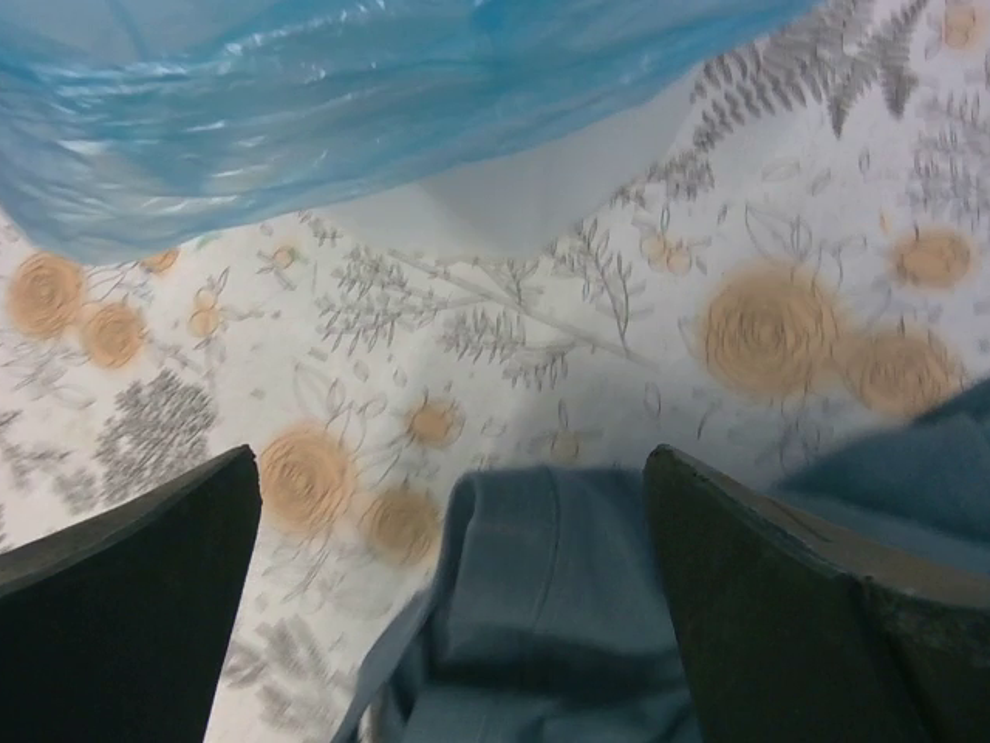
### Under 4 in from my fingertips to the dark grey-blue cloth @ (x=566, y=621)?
Yep

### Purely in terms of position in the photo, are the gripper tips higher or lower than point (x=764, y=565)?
Higher

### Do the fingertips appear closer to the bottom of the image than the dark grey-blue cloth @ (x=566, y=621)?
Nope

